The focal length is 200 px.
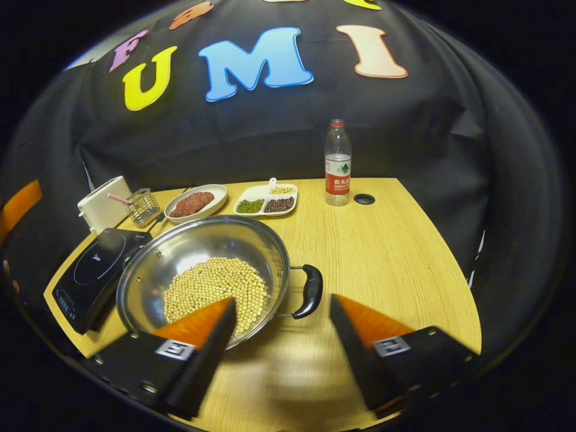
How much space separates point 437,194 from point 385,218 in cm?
33.2

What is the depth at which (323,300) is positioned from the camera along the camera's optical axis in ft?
0.778

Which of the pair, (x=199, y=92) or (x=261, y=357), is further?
(x=199, y=92)

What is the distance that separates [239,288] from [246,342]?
97 mm

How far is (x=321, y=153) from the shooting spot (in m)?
0.553

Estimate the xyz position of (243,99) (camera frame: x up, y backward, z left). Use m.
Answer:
(0.408, -0.479, 0.130)

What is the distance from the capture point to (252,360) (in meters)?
0.163

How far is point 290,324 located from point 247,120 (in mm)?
597

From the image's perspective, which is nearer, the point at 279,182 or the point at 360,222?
the point at 360,222

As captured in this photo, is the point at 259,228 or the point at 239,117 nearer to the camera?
the point at 259,228

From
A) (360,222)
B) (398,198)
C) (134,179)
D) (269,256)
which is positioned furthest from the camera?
(134,179)

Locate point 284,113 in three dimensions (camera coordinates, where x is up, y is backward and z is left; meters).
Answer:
(0.346, -0.496, 0.006)

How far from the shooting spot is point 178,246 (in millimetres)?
311

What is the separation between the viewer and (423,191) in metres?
0.524

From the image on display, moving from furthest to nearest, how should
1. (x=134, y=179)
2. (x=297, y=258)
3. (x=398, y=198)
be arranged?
(x=134, y=179)
(x=398, y=198)
(x=297, y=258)

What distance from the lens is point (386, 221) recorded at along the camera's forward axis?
14.48 inches

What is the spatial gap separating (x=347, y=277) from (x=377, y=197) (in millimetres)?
284

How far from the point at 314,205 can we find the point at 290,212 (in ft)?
0.201

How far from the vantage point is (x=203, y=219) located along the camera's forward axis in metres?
0.330

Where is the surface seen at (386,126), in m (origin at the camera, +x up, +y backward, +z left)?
(0.299, -0.455, -0.290)

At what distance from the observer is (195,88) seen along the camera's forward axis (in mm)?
449

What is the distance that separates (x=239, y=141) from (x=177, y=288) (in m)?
0.512

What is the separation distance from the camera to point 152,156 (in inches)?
24.23
